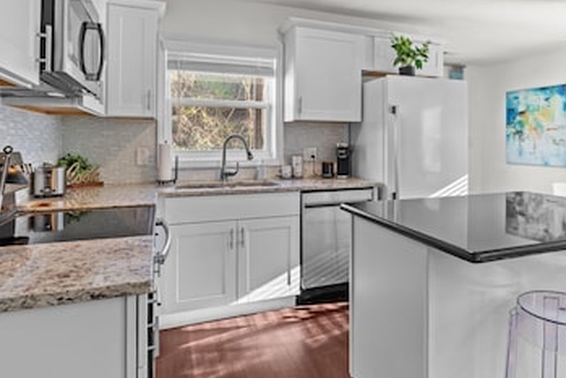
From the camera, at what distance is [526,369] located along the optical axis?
5.21ft

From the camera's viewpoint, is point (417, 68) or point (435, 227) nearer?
point (435, 227)

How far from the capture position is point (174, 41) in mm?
3443

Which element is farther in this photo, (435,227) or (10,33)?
(435,227)

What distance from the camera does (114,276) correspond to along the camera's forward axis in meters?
1.16

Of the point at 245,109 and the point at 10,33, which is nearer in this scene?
the point at 10,33

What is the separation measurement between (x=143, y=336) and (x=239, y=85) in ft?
9.33

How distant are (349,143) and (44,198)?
7.86 ft

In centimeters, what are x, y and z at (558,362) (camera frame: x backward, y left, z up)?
(-162, -106, -66)

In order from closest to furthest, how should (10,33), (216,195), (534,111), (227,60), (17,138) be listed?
(10,33) < (17,138) < (216,195) < (227,60) < (534,111)

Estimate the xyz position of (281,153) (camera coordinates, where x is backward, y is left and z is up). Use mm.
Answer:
(-3772, -11, 324)

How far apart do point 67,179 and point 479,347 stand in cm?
284

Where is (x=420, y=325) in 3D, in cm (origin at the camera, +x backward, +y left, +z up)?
(-147, -47, -45)

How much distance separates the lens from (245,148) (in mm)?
3659

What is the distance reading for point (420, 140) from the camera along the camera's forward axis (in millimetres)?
3430

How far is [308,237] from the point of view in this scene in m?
3.25

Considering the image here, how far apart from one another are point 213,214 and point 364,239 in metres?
1.37

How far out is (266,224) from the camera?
123 inches

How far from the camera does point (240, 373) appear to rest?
245 cm

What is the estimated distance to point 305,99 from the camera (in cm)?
350

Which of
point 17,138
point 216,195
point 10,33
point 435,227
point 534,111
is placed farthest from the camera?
point 534,111

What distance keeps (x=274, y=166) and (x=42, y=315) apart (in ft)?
9.22

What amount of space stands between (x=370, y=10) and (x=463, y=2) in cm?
80
